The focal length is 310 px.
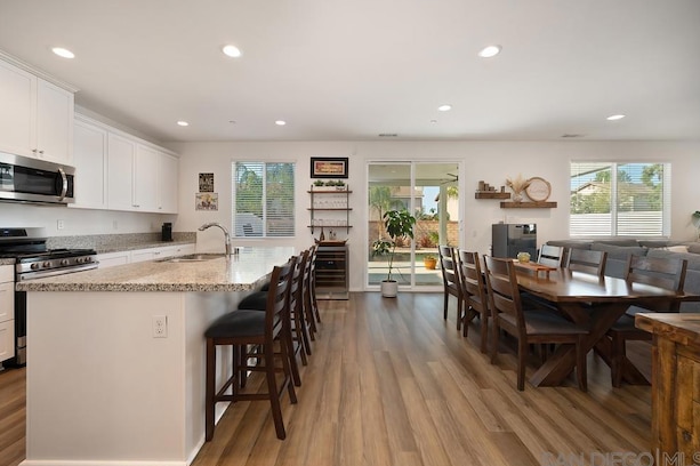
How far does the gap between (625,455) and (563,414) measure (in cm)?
36

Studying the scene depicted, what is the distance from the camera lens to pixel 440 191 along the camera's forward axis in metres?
5.71

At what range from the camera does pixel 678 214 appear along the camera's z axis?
5.60 metres

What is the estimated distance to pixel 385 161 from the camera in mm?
5597

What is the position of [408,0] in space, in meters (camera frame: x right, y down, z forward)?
(0.39, -1.55, 2.07)

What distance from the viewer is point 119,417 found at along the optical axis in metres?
1.52

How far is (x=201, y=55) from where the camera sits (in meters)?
2.73

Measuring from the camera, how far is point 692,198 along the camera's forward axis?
5.60m

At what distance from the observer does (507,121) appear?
4.56m

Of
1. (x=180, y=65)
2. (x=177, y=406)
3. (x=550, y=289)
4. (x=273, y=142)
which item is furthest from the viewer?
(x=273, y=142)

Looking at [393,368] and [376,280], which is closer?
[393,368]

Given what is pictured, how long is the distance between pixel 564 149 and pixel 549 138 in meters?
0.41

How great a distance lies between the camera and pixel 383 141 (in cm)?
553

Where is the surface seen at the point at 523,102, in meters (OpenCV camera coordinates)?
(2.14, -1.61, 3.83)

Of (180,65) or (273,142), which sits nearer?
(180,65)

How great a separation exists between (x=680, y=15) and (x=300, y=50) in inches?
112

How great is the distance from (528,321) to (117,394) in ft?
8.73

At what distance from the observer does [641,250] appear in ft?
13.0

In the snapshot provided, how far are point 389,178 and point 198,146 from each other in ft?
11.6

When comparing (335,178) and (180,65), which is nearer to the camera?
(180,65)

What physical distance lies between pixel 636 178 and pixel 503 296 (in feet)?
17.0

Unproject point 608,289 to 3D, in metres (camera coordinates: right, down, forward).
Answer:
(1.83, 0.40, 2.21)

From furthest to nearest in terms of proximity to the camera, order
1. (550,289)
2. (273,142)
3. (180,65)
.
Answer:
1. (273,142)
2. (180,65)
3. (550,289)
